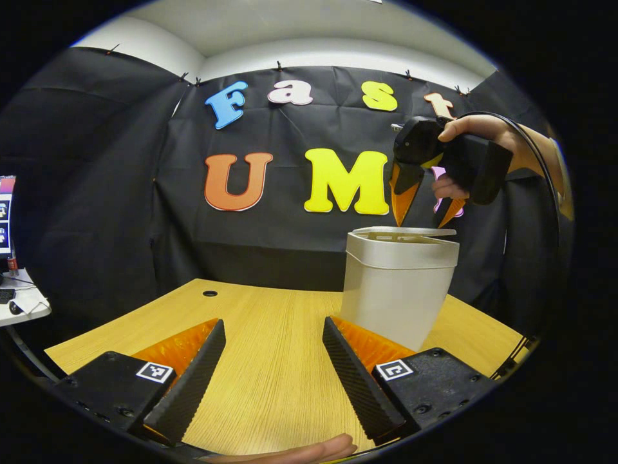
Say the depth of pixel (x=291, y=276). Measure in cm. No need to be exact. Write numbers in words.

Seventy-four centimetres.

Give the pixel coordinates of the bin.

(x=397, y=289)

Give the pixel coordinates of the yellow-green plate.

Yellow-green plate not visible.

